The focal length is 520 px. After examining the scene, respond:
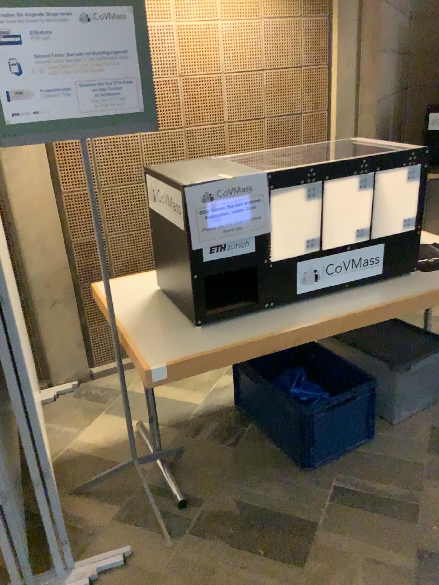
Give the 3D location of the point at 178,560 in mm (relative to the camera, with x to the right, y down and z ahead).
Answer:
(-142, 941, 1826)

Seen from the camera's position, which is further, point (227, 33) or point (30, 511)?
point (227, 33)

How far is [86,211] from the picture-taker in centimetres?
271

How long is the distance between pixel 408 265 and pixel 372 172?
48cm

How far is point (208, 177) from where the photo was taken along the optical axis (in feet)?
5.69

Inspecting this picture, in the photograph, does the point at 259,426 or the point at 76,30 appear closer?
the point at 76,30

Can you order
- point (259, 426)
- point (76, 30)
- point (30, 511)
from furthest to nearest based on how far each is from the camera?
point (259, 426) > point (30, 511) > point (76, 30)

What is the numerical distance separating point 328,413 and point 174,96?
1.78m

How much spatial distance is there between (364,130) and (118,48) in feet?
12.1

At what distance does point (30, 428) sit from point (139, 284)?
88 centimetres

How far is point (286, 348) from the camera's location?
1913 millimetres

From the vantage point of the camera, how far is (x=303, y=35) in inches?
116

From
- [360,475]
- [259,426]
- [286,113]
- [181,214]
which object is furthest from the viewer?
[286,113]

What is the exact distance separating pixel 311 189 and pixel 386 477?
1219 mm

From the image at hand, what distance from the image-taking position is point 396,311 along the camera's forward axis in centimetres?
205

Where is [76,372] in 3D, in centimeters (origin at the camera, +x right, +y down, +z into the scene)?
(-82, 46, 299)

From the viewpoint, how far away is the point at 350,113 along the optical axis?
325cm

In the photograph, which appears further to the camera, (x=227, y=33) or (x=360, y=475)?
(x=227, y=33)

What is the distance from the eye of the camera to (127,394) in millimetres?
2551

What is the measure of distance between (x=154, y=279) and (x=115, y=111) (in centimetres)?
82

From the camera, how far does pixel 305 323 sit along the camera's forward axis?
73.6 inches

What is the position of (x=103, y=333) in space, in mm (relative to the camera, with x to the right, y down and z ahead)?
(-677, 240, 3037)

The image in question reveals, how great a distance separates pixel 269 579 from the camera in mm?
1733
